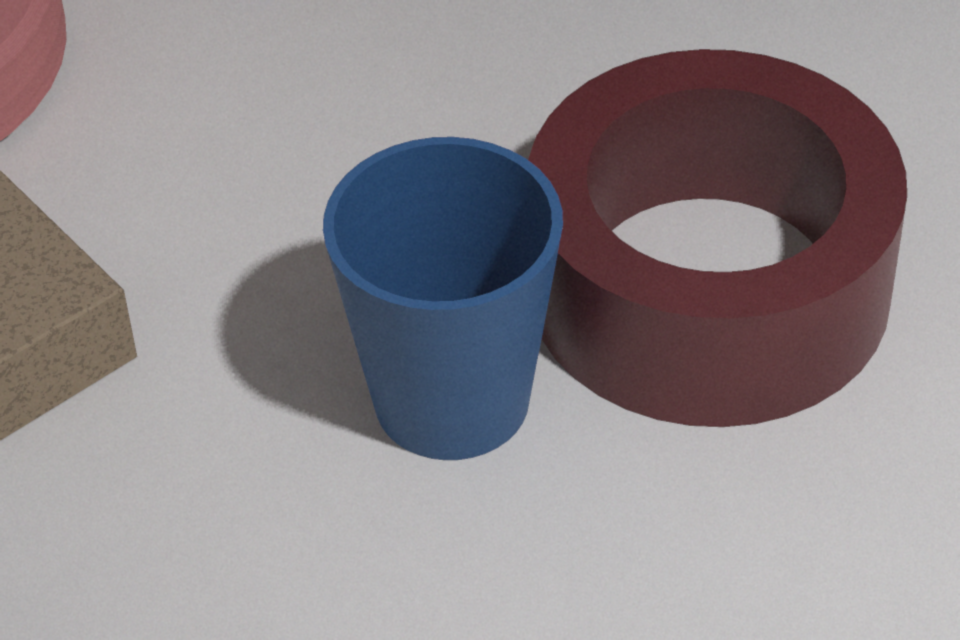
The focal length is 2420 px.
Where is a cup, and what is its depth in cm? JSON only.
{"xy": [446, 251], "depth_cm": 70.5}
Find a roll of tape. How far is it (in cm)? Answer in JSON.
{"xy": [733, 154], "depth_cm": 75.4}
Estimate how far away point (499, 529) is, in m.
0.69
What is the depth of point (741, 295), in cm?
67.8
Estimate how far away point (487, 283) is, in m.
0.71
